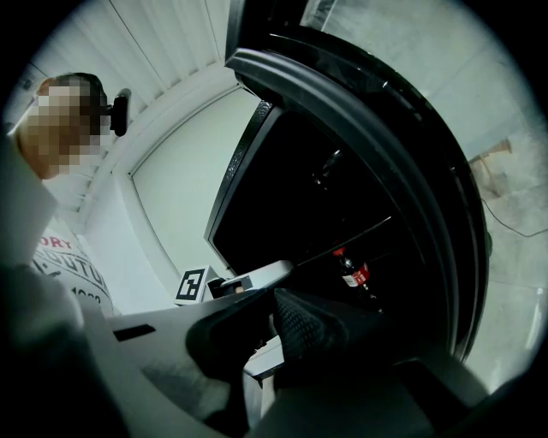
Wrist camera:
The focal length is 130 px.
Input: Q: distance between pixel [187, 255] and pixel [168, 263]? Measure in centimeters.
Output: 25.3
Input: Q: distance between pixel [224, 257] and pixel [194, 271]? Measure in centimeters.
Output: 13.8
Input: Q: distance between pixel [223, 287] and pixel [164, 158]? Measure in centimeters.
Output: 154.9
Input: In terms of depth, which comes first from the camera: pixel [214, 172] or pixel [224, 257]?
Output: pixel [224, 257]
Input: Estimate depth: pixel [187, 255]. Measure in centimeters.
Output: 97.0
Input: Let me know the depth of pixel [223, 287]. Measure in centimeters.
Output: 16.7
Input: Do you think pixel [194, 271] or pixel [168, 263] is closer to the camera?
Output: pixel [194, 271]
